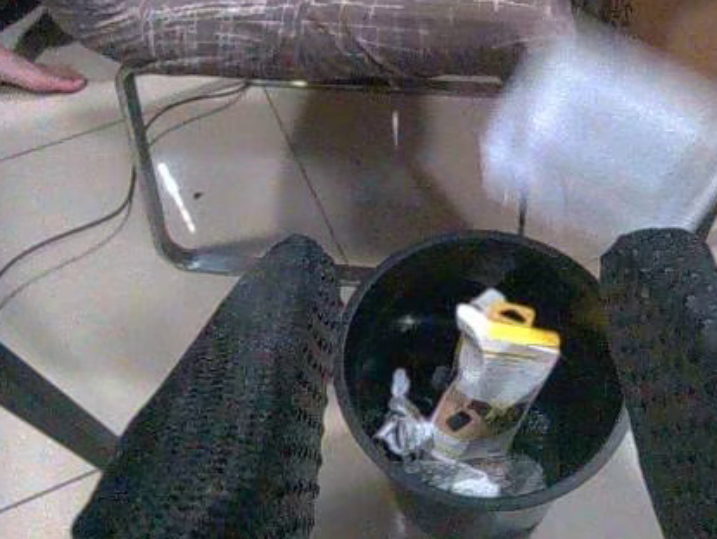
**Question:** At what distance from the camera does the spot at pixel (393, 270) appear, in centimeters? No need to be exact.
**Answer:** 64 centimeters or so.

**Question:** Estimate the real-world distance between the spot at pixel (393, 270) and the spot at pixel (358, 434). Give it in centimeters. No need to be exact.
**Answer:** I get 15 centimeters.

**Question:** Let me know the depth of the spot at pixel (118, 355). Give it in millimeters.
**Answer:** Somewhere near 883 millimeters.

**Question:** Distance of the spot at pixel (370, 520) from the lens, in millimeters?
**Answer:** Its depth is about 761 millimeters.

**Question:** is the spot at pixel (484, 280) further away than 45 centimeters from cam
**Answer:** Yes.

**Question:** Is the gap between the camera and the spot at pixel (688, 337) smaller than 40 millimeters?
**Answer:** No.

